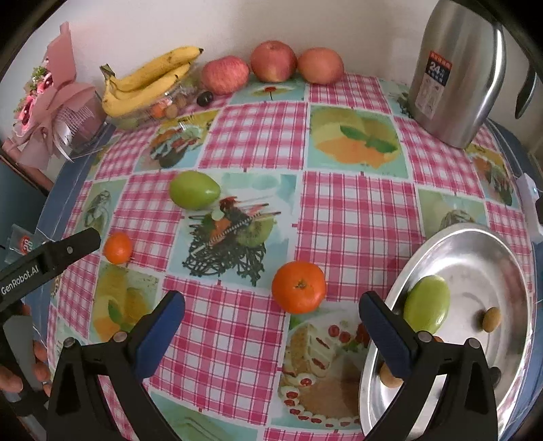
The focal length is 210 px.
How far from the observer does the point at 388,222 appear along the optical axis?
0.558 ft

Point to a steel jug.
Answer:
(456, 68)

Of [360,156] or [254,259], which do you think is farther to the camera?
[360,156]

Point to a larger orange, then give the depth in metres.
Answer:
[298, 287], 0.133 metres

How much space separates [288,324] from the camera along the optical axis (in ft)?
0.51

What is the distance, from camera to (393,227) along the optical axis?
167 mm

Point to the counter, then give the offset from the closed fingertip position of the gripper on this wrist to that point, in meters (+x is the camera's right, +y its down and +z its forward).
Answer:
[258, 136], offset (-0.015, -0.152, 0.098)

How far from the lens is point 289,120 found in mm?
231

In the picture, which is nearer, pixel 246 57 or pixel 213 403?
pixel 213 403

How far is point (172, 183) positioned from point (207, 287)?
0.10 meters

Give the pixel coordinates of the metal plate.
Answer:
[475, 243]

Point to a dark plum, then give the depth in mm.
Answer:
(205,99), 267 mm

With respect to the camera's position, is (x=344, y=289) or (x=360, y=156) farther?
(x=360, y=156)

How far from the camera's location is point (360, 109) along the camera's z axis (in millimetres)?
227

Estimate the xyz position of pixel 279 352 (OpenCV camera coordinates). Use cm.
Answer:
(0.7, 9.5, 14.7)

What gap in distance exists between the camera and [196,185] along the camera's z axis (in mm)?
180

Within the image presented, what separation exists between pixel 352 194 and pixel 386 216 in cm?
4.0

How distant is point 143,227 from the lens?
211 millimetres

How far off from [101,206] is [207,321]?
252 mm

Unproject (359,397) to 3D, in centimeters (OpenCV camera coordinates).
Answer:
(5.9, 11.0, 9.7)

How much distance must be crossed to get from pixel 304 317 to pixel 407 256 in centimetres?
10.6

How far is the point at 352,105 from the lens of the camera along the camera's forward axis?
23.3 cm
